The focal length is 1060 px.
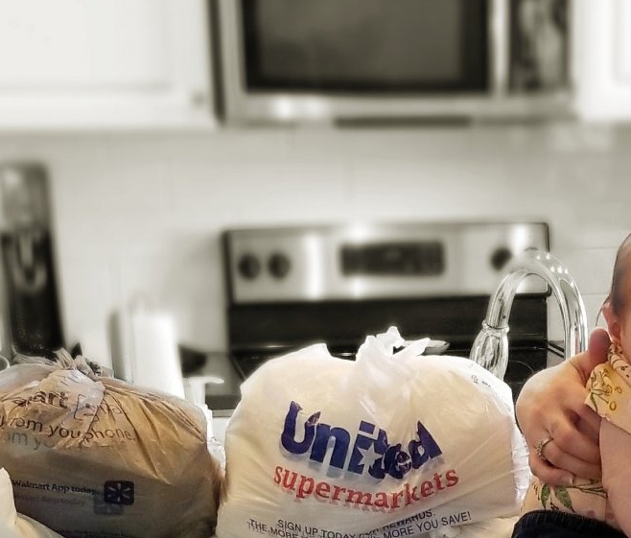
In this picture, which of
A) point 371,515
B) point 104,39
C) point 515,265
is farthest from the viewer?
point 104,39

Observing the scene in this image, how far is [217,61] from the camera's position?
2.64m

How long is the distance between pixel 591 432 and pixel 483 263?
2016 millimetres

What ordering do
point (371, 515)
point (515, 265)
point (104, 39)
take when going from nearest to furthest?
point (371, 515), point (515, 265), point (104, 39)

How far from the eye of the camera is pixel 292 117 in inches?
101

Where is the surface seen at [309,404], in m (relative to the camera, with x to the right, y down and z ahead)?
(-0.01, 0.13, 1.01)

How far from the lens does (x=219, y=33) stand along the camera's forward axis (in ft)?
8.48

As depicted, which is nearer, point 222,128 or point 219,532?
point 219,532

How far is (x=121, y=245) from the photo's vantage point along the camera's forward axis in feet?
9.91

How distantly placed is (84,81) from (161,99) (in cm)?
18

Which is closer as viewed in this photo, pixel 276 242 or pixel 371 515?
pixel 371 515

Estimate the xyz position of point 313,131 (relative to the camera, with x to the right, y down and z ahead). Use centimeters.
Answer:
(0, -38, 300)

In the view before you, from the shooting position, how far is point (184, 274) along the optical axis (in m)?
3.02

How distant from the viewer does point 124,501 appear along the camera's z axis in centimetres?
101

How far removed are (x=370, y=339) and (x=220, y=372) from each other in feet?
5.68

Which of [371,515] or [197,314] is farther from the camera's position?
[197,314]

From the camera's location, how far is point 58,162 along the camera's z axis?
299 cm

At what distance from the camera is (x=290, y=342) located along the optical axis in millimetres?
2956

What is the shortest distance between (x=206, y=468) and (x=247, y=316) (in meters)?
1.90

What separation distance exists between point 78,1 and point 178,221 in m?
0.67

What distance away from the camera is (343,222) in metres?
3.01

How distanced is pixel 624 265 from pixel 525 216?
6.73ft

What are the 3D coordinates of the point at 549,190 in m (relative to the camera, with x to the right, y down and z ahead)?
(0.67, -0.23, 3.00)
